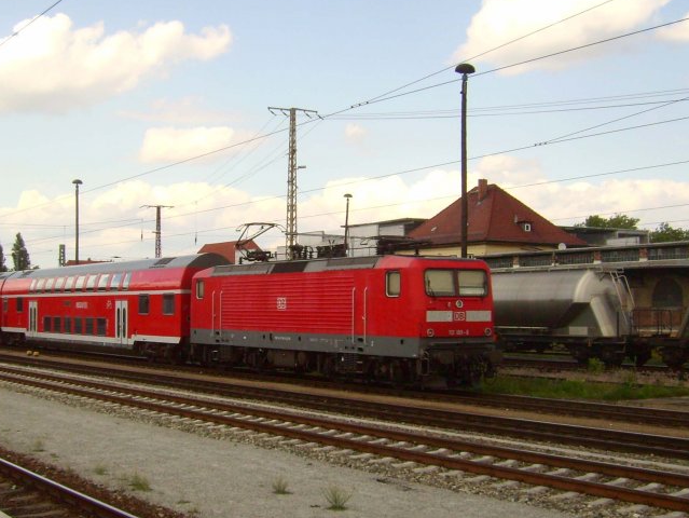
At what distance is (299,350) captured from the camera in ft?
73.6

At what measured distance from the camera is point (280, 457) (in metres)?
12.6

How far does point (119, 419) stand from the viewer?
16593 millimetres

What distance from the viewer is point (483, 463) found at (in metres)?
11.6

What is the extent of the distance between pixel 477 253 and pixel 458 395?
4185 cm

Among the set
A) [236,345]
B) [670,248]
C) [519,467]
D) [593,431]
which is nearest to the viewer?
[519,467]

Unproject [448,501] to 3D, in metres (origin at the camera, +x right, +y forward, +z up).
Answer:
(1.17, 9.84, -2.75)

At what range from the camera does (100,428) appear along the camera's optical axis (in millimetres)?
15311

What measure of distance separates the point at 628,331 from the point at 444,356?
10.9 meters

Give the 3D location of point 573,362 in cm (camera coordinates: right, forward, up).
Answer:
(767, 2953, -348)

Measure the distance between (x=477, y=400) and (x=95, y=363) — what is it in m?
17.1

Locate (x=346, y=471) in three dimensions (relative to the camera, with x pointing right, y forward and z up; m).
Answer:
(0.03, 11.59, -2.85)

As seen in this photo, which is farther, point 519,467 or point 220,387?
point 220,387

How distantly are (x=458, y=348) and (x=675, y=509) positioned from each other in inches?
409

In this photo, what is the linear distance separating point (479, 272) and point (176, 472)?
1104 centimetres

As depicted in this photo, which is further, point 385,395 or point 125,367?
point 125,367

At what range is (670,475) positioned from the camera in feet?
34.6

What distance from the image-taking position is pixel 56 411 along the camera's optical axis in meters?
17.7

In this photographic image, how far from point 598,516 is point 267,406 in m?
10.0

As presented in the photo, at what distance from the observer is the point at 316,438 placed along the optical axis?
13.6 m

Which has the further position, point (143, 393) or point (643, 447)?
point (143, 393)

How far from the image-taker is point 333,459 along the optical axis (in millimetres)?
12389

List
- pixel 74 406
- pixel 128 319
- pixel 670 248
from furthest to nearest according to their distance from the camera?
pixel 670 248 → pixel 128 319 → pixel 74 406
